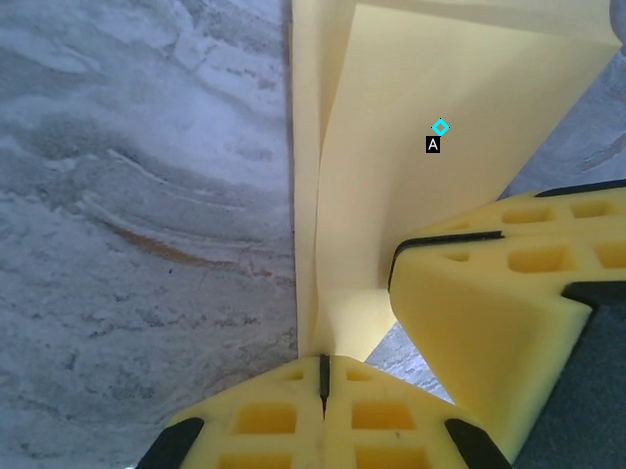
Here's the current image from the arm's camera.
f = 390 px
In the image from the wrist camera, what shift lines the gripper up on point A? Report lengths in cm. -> right 2.6 centimetres / up 5.7 centimetres
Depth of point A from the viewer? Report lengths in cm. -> about 8.5 centimetres
